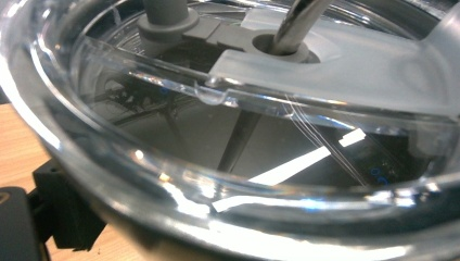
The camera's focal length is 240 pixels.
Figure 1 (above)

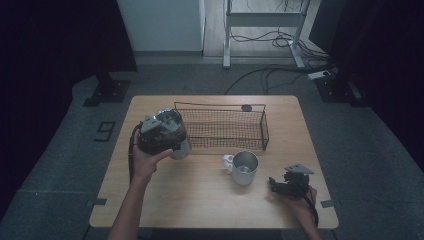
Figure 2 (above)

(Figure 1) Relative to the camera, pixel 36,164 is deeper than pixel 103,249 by 63mm.
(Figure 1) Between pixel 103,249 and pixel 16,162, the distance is 179mm.
